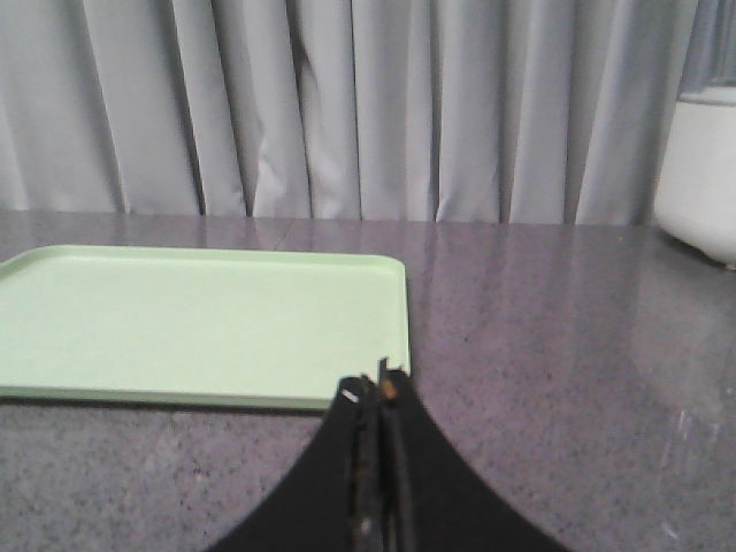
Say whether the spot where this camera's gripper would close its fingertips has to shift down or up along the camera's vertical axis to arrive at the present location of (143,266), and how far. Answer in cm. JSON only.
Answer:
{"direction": "up", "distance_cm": 2.8}

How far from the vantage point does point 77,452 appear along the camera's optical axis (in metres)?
0.301

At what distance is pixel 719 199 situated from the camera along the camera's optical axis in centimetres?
57.3

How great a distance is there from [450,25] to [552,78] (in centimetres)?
14.1

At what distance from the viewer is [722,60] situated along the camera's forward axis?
0.663m

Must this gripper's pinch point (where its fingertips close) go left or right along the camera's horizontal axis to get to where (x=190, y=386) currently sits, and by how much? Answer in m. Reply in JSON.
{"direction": "left", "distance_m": 0.112}

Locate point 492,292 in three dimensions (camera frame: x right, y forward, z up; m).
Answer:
(0.120, 0.528, -0.028)

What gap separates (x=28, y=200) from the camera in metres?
0.789

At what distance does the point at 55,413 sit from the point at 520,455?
266 millimetres

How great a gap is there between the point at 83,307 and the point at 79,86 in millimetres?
392

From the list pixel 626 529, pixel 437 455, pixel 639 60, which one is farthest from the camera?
pixel 639 60

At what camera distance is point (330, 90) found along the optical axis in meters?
0.723

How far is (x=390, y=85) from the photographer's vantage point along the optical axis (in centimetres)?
71.0

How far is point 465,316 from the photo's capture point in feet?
1.551

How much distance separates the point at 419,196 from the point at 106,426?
1.717ft

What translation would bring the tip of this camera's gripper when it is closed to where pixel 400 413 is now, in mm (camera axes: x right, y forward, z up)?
(3, -23, 7)

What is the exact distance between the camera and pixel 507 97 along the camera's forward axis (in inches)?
28.17

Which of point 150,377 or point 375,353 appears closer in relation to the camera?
point 150,377

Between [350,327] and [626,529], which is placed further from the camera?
[350,327]

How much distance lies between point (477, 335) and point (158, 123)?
521 mm

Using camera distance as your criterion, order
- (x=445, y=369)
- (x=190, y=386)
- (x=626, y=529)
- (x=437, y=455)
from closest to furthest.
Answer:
1. (x=437, y=455)
2. (x=626, y=529)
3. (x=190, y=386)
4. (x=445, y=369)

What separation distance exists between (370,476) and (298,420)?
0.261 meters

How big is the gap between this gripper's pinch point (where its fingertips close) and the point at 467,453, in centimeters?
20.7

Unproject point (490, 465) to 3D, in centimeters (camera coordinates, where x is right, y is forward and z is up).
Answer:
(6.5, 29.5, -10.5)

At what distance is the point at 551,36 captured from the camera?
0.675 metres

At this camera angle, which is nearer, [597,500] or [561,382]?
[597,500]

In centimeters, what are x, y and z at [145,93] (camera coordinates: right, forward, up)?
(-27.8, 72.5, 21.5)
